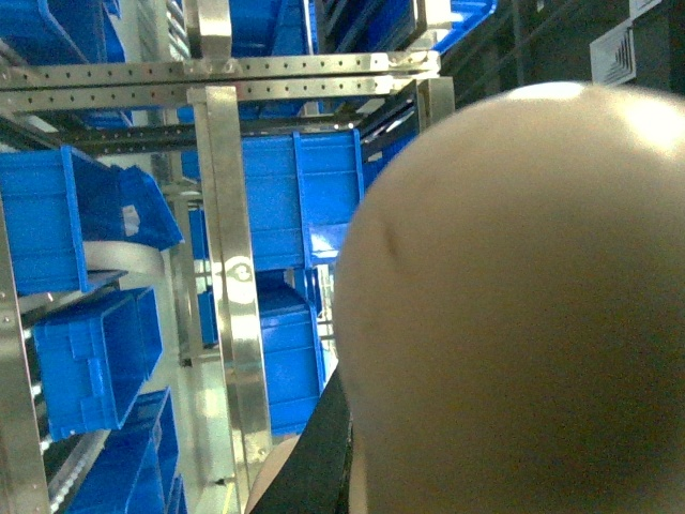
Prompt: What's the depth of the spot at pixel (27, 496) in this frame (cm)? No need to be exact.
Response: I'd say 103 cm.

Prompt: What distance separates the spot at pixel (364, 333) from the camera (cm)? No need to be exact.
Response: Close to 6 cm.

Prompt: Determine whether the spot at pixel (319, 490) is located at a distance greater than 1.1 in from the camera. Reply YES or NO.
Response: YES

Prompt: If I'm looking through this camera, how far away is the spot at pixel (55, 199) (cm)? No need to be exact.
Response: Its depth is about 101 cm.

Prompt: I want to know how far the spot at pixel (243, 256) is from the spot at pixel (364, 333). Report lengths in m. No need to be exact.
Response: It's about 1.01 m.

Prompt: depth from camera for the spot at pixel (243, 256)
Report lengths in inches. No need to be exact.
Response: Estimated at 41 in.

